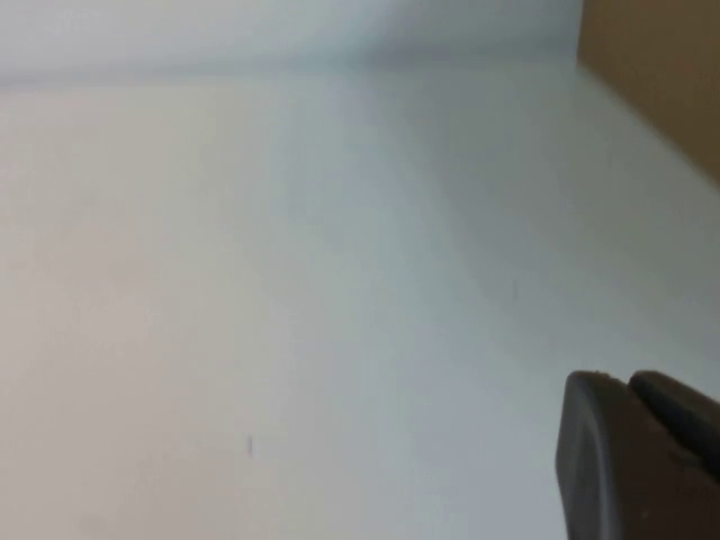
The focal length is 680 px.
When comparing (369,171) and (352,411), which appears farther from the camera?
(369,171)

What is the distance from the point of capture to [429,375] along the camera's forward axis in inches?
11.99

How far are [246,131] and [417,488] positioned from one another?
350 mm

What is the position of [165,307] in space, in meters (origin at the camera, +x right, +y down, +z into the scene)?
(-0.097, 0.015, 0.356)

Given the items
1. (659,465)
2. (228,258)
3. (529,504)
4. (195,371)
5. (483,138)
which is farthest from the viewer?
(483,138)

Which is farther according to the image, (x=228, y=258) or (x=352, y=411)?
(x=228, y=258)

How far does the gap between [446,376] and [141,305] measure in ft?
0.539

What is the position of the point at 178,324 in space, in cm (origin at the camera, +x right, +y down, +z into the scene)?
(-8.8, 2.3, 34.5)

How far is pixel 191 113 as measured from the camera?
1.843ft

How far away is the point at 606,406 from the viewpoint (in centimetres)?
9.8

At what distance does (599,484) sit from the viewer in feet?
0.267

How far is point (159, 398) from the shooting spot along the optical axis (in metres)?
0.306

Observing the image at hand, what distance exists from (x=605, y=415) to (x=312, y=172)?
15.24 inches

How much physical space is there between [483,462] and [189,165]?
1.032 feet

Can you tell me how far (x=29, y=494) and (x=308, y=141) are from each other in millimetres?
317

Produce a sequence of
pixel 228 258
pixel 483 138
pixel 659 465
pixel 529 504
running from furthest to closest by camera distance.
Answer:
1. pixel 483 138
2. pixel 228 258
3. pixel 529 504
4. pixel 659 465

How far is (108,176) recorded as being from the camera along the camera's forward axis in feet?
1.565

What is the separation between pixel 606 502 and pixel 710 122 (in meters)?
0.394

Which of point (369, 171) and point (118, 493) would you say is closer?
point (118, 493)

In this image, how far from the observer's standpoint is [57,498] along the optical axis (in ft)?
0.873

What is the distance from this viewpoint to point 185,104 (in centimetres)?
57.8

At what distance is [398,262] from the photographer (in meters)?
0.374

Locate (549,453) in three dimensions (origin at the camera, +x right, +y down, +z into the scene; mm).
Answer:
(76, 68, 265)
